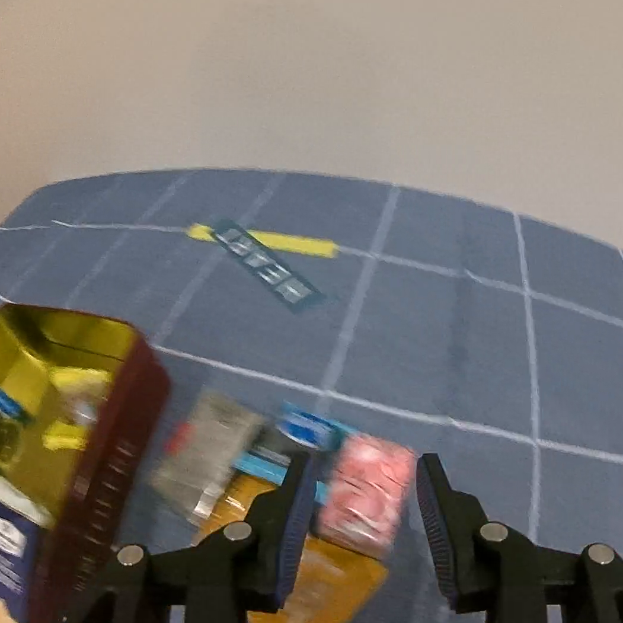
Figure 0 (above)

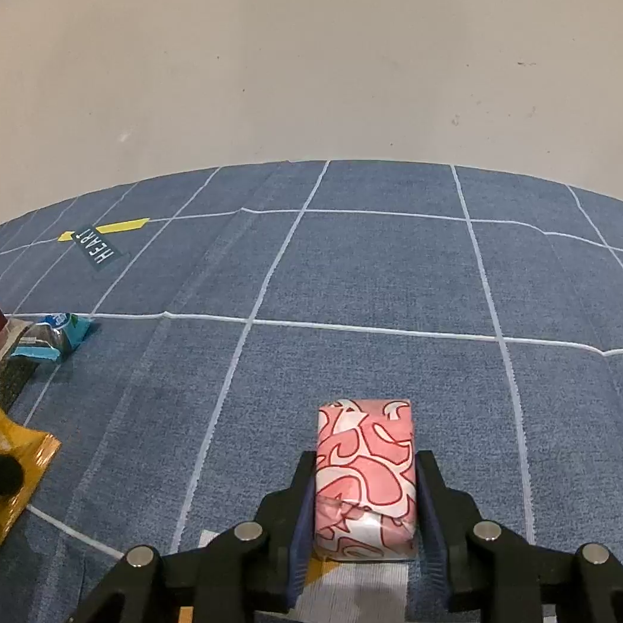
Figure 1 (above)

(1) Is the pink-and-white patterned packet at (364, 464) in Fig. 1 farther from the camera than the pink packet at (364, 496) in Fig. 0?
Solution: nope
